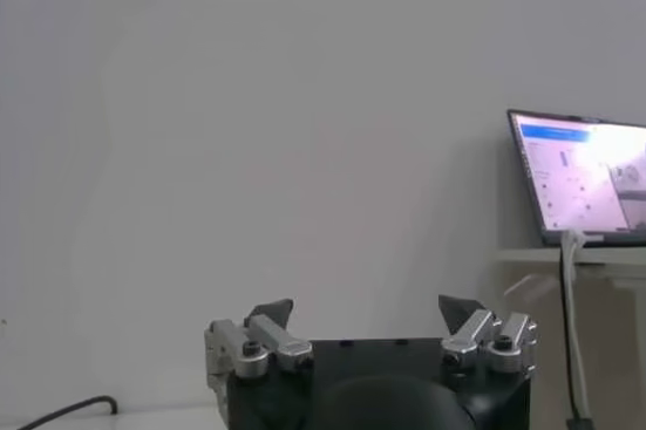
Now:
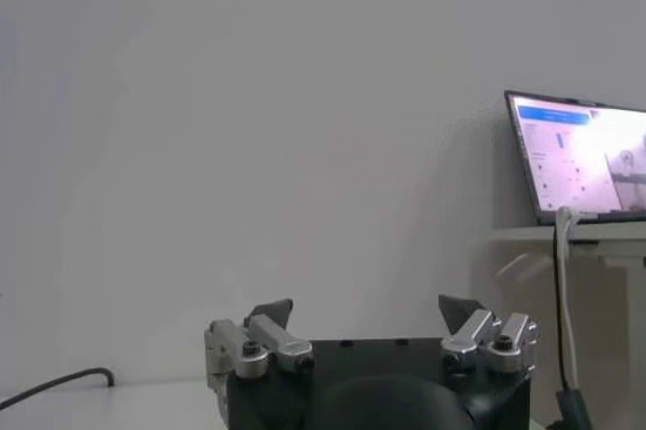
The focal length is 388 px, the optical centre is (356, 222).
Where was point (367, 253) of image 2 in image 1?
[372, 275]
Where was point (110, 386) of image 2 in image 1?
[114, 414]
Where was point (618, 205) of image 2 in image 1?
[624, 223]
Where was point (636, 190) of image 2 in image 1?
[642, 207]
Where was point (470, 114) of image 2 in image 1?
[473, 133]
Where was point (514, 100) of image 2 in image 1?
[516, 118]
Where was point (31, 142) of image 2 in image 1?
[38, 170]
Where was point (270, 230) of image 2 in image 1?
[274, 253]
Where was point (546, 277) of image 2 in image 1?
[554, 299]
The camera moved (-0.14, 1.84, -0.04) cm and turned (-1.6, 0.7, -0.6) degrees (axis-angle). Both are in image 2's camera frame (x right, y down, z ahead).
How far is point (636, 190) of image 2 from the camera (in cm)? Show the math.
Match in image 1: (642, 207)
Lens distortion: small
Corrected for the turn = (642, 207) rotated by (1.6, -0.7, 0.6) degrees = (635, 199)
Parallax in y = 199 - 190 = 9 px, too small to triangulate
Depth: about 69.4 cm
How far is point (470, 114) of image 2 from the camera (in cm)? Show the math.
Match in image 1: (473, 133)
Lens distortion: small
Corrected for the turn = (473, 133) rotated by (1.6, -0.7, 0.6) degrees = (470, 123)
Parallax in y = 123 - 114 = 9 px, too small to triangulate
Depth: about 70.7 cm
